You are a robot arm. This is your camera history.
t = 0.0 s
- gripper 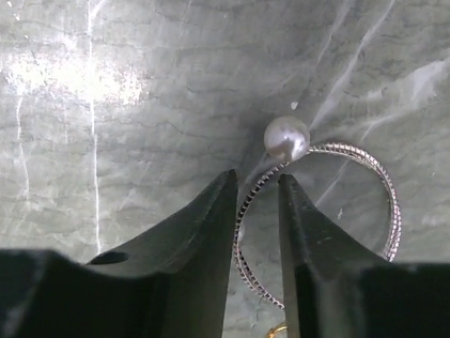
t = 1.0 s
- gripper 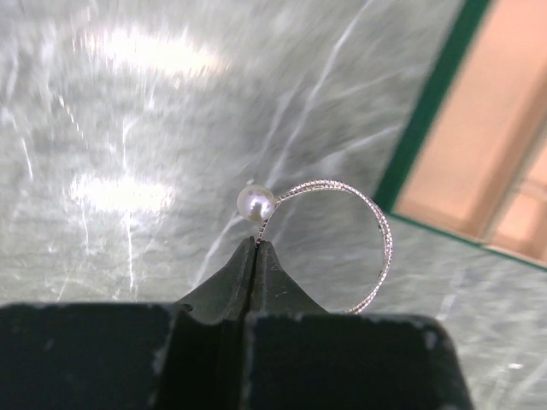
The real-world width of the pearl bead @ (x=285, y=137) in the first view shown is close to 1.6 centimeters.
